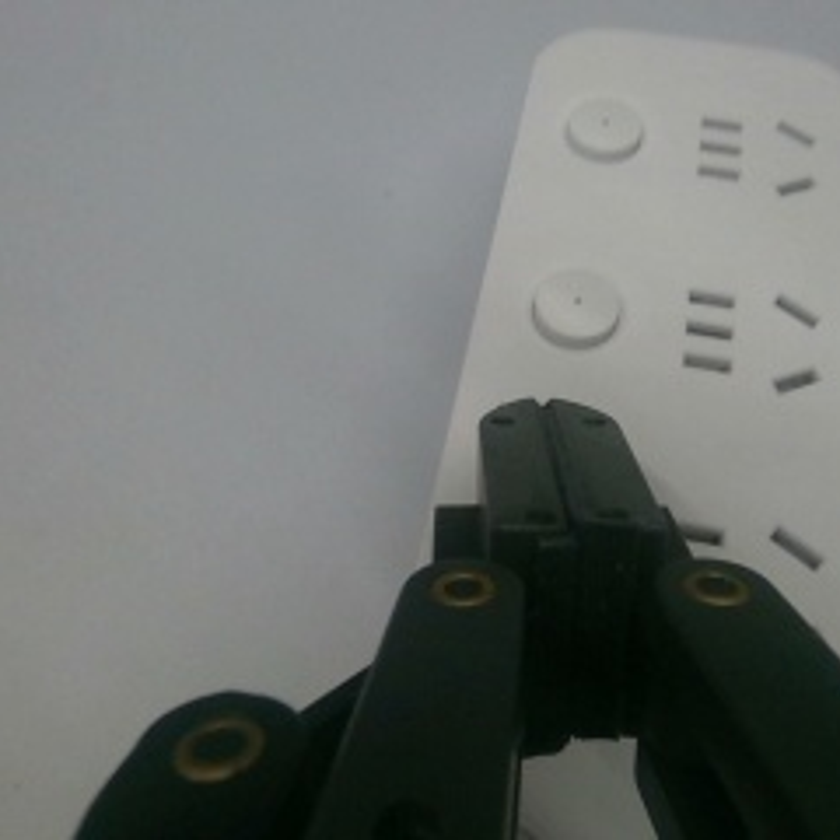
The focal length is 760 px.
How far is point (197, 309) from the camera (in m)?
0.163
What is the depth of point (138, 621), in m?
0.133
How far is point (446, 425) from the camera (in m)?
0.151
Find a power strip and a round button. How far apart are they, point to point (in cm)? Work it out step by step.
Power strip: at (677, 295), depth ≈ 12.6 cm
Round button: at (579, 306), depth ≈ 12.4 cm
Gap in the image plane ≈ 1.7 cm
Depth gap = 12.6 - 12.4 = 0.2 cm
Distance = √(gap in the image plane² + depth gap²) = √(1.7² + 0.2²) = 1.7 cm
